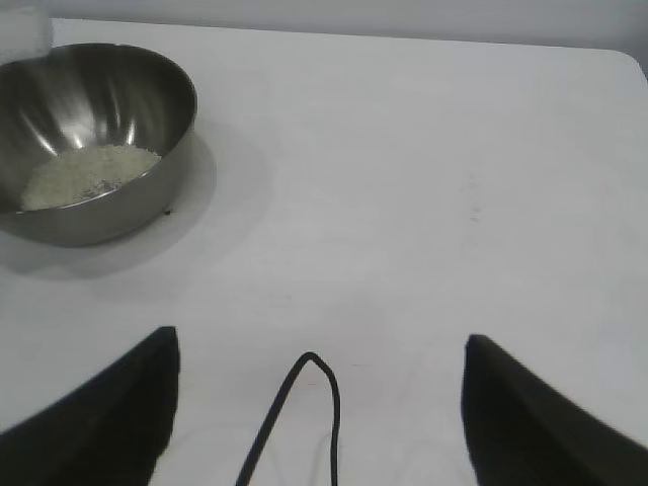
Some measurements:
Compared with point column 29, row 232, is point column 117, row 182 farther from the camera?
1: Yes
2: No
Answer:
1
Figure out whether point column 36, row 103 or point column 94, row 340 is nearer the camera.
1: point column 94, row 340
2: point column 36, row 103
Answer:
1
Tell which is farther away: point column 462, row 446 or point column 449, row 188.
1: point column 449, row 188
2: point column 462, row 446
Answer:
1
